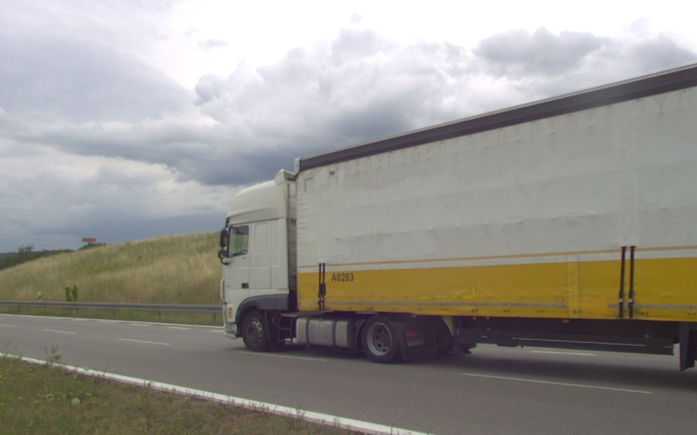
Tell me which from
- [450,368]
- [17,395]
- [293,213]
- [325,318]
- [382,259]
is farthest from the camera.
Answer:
[293,213]

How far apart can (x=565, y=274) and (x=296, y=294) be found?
583 cm

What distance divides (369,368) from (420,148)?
3.79 m

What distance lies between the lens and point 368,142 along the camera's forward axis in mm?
11496

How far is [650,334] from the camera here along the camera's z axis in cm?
825

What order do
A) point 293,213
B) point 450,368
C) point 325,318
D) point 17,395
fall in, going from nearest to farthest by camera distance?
point 17,395 < point 450,368 < point 325,318 < point 293,213

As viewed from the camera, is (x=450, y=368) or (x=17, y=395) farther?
(x=450, y=368)

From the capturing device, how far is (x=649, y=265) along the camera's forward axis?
25.5ft

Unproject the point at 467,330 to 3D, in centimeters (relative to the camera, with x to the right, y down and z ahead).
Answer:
(209, 194, 1047)

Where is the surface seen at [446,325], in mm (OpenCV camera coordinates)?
(1661, 1777, 10087)

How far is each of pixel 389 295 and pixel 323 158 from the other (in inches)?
124

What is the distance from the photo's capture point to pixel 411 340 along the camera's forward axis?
35.0ft

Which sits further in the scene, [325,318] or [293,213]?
[293,213]

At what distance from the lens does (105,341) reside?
17.2 metres

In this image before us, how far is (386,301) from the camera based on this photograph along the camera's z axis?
35.4ft

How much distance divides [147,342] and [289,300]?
22.0 feet

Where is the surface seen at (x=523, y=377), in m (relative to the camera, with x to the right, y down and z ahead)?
(2.65, 2.35, 8.90)

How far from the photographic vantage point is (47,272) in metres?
53.1

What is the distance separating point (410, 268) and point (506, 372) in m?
2.35

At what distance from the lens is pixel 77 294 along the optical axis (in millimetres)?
39420

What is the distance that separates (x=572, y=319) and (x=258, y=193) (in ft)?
24.7

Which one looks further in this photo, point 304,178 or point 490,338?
point 304,178

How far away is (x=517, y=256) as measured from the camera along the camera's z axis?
9081mm
